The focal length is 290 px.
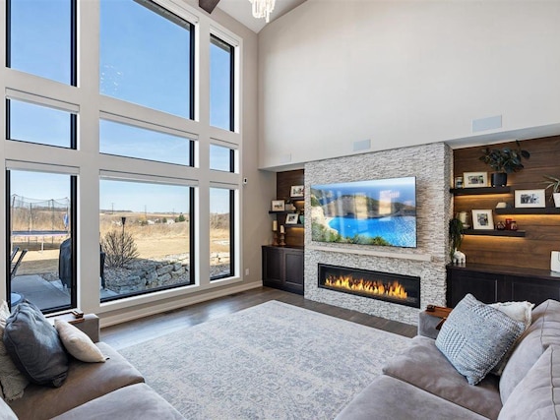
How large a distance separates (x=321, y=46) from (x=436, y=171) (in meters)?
2.99

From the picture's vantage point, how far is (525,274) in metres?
3.33

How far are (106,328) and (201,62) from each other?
4.49 meters

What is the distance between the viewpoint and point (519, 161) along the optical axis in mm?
3688

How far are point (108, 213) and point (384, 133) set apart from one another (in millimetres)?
4228

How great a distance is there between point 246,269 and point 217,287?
0.76 m

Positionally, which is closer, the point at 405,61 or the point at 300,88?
the point at 405,61

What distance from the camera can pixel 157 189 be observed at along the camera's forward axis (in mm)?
4793

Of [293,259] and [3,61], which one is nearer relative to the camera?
[3,61]

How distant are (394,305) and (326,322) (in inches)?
42.3

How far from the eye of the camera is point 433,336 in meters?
2.49

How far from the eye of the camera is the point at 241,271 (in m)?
5.83

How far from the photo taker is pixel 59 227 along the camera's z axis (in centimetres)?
381

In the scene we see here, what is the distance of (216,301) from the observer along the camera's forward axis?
5.10m

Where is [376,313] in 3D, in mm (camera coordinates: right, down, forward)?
(1466, 1573, 4464)

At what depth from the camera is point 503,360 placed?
1.75 m

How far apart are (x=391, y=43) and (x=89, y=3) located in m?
4.24

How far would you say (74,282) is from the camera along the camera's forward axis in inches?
154

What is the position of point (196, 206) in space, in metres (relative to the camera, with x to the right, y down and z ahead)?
(-1.48, -0.07, 5.16)

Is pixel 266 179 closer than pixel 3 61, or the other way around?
pixel 3 61

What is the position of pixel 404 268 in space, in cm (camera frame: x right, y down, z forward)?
(181, 84, 425)

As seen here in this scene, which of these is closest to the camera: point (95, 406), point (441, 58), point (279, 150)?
point (95, 406)

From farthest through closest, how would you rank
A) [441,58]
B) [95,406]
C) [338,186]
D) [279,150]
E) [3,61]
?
[279,150] > [338,186] > [441,58] > [3,61] > [95,406]
